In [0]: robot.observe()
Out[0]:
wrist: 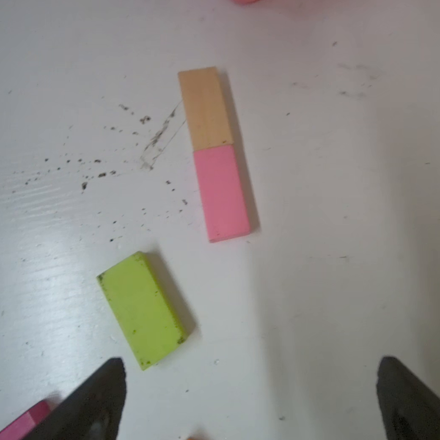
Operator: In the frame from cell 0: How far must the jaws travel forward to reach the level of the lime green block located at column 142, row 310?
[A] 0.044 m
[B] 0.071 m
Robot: B
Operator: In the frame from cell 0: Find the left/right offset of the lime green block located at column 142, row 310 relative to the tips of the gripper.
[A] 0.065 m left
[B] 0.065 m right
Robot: A
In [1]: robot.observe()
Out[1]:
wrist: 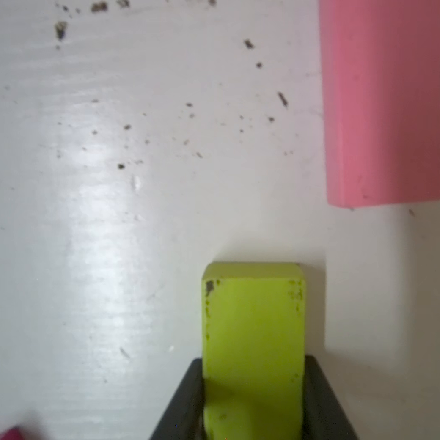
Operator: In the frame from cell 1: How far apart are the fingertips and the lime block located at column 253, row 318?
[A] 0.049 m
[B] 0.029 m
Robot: B
